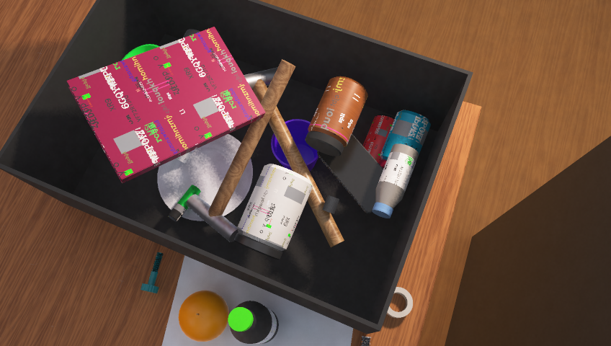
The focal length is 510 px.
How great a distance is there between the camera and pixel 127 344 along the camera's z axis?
0.871 metres

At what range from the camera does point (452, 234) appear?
185.3 centimetres

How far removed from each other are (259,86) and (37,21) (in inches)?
22.02

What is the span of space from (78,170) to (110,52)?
8.84 inches

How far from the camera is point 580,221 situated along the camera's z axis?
962 millimetres

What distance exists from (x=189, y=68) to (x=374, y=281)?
468mm

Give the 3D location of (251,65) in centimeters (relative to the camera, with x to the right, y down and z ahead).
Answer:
(-10.9, -21.7, 103.0)

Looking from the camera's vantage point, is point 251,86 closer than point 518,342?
Yes

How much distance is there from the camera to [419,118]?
2.803ft

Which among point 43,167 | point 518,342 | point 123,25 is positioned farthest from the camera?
point 518,342

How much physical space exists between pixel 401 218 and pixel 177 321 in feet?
1.415

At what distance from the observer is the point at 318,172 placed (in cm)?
95.3

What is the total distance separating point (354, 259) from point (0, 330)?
0.627 meters

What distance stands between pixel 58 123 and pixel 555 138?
69.19 inches

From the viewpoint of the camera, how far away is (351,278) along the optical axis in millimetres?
889

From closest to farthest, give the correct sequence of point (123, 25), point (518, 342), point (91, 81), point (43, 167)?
point (91, 81)
point (43, 167)
point (123, 25)
point (518, 342)

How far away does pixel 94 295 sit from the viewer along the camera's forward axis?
900mm

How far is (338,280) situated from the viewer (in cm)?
88.9

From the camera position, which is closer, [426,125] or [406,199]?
[426,125]

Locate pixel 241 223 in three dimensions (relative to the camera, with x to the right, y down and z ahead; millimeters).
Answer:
(-98, 76, 779)

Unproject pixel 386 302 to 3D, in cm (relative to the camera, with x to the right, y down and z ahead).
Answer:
(10.5, 16.8, 66.5)

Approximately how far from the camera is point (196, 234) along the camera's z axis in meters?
0.924
